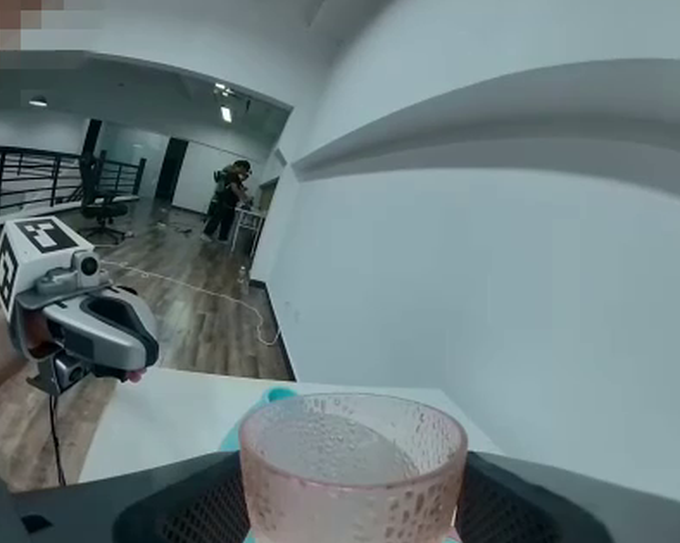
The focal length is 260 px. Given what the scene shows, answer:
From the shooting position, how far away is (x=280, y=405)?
0.090m

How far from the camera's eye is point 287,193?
311.1 centimetres

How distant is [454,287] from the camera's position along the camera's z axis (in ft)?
2.225

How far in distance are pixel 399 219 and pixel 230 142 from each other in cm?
526.3

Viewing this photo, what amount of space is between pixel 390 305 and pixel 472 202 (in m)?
0.432

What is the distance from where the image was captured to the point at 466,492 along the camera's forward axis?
0.059 m

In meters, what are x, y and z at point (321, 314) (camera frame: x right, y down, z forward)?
(-0.103, 0.238, 1.436)

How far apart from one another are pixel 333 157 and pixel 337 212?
597 millimetres

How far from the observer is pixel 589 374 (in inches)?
12.47

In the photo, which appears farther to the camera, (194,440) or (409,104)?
(409,104)

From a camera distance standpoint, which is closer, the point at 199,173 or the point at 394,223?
the point at 394,223

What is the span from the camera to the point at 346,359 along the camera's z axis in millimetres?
1070

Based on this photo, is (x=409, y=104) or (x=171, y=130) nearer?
(x=409, y=104)

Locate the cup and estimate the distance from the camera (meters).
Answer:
(349, 509), 0.047 meters

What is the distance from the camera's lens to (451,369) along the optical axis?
592 mm

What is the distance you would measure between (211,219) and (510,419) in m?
5.213

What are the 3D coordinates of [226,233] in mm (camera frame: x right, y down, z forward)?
(-2104, -756, 4773)

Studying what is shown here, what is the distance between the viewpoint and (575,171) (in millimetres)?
449
